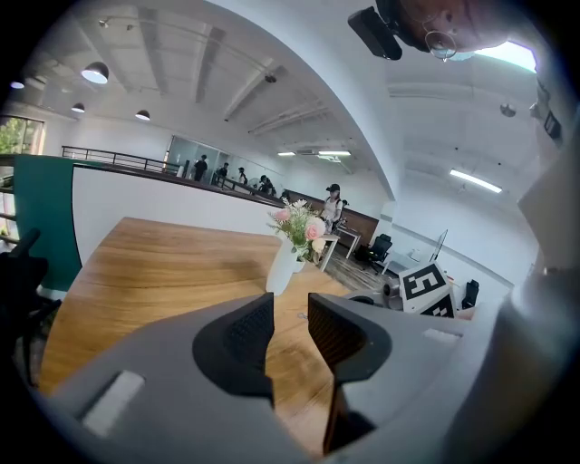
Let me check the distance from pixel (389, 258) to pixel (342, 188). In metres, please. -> 2.93 m
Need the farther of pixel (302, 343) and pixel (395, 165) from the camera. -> pixel (395, 165)
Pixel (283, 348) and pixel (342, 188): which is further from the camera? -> pixel (342, 188)
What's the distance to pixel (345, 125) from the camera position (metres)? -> 1.33 m
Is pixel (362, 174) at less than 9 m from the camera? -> yes
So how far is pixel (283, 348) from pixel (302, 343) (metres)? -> 0.06 m
